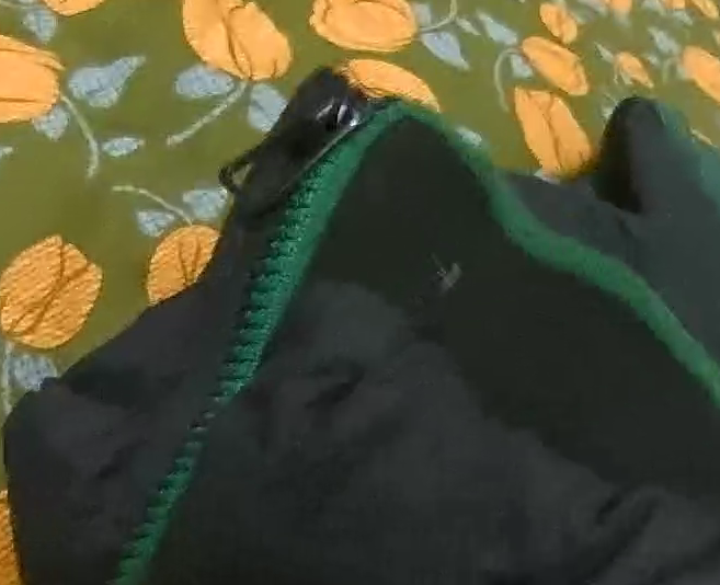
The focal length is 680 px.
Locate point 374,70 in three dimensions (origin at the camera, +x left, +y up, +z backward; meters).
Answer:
(-0.006, 0.086, -0.250)

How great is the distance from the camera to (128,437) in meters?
0.13

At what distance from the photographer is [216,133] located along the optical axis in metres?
0.20

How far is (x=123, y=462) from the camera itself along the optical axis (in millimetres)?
124

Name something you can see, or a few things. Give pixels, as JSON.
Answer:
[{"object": "black padded jacket", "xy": [423, 483]}]

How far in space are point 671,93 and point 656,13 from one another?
0.09 metres

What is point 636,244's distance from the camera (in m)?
0.20

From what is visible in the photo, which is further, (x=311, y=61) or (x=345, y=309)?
(x=311, y=61)

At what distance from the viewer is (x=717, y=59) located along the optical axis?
15.36 inches

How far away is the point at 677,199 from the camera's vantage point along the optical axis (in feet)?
0.70

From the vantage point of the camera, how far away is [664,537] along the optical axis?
0.16m

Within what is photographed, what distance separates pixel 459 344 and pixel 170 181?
0.318 ft

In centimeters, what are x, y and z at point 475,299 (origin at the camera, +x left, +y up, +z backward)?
(-2.7, -0.1, -15.6)

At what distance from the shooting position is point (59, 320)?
0.521 feet

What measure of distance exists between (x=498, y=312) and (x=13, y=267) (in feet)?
0.40

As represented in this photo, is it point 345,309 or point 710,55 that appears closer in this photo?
point 345,309

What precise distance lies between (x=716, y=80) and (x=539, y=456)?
1.112 feet
